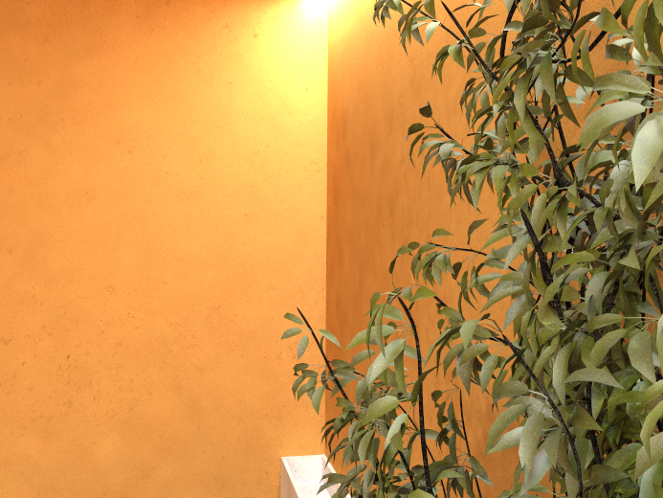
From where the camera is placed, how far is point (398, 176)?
3.27 m

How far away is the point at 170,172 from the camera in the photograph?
4655 millimetres

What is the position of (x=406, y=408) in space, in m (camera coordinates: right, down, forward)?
(0.28, 0.59, 3.17)

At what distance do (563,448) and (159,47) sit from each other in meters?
4.02

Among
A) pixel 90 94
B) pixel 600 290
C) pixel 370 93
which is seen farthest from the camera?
pixel 90 94

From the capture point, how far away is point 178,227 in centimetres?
467

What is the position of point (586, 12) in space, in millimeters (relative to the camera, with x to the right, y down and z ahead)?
(540, -499, 1756)

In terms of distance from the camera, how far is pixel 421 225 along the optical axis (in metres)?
2.97

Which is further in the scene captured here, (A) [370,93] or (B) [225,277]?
(B) [225,277]

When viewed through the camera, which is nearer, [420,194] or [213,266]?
[420,194]

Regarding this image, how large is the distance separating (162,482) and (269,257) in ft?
4.45

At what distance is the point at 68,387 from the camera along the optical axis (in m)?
4.61

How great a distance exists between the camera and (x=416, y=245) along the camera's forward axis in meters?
1.85

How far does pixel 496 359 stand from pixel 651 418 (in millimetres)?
751

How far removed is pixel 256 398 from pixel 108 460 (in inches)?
33.3

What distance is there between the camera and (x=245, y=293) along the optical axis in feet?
15.6

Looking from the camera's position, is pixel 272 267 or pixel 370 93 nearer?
pixel 370 93

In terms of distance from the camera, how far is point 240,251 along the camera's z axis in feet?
15.6

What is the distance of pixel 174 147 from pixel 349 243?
1174 mm

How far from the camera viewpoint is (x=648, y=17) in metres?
0.97

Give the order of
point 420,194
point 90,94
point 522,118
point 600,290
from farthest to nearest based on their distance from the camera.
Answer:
point 90,94 → point 420,194 → point 522,118 → point 600,290

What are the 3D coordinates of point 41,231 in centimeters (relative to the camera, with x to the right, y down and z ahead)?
(-152, -10, 455)

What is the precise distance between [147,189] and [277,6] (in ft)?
4.08
